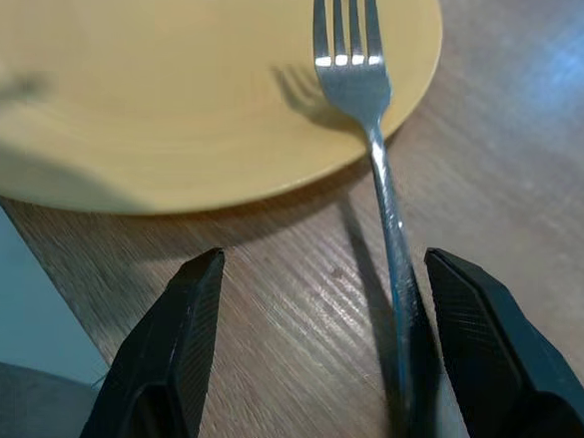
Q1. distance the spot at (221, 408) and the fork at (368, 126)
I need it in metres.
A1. 0.088 m

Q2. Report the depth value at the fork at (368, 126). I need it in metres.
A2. Approximately 0.123 m.

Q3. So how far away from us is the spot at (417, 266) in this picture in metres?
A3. The depth is 0.116 m.

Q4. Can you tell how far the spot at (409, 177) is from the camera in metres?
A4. Around 0.133 m.

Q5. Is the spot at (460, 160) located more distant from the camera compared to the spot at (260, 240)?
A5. Yes

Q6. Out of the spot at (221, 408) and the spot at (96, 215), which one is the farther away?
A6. the spot at (96, 215)

